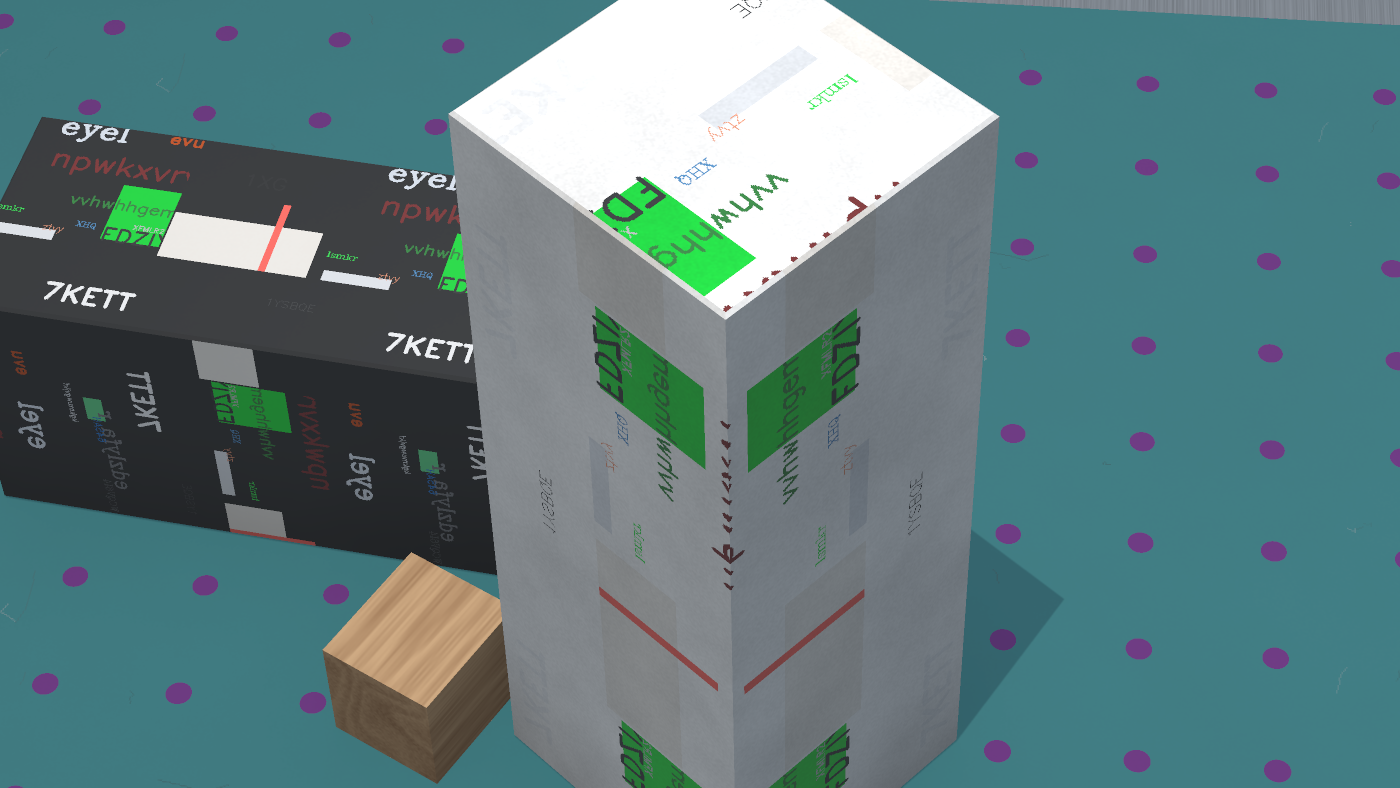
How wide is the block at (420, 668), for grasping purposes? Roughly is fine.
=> The block at (420, 668): about 4 centimeters.
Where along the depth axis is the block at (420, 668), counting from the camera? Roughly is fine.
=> 77 centimeters or so.
